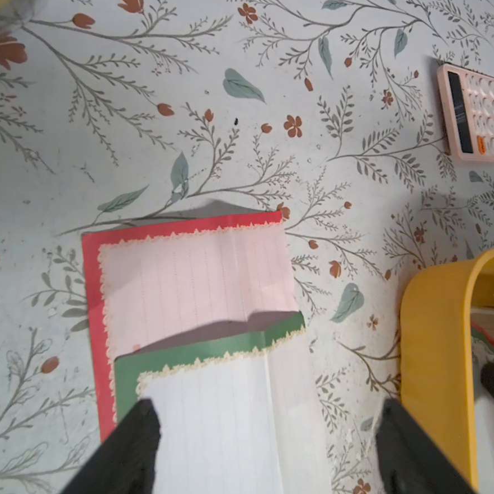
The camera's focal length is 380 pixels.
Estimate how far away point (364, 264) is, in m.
0.281
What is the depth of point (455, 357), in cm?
23.0
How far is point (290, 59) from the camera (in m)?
0.276
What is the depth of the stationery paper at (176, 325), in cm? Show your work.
Real size ≈ 12.0 cm
Edges: (91, 336), (297, 310)
Size in pixels = √((297 − 91)² + (336 − 310)²) = 208 px
Depth = focal length × real size ÷ size in pixels = 380 × 12.0 ÷ 208 = 21.9 cm
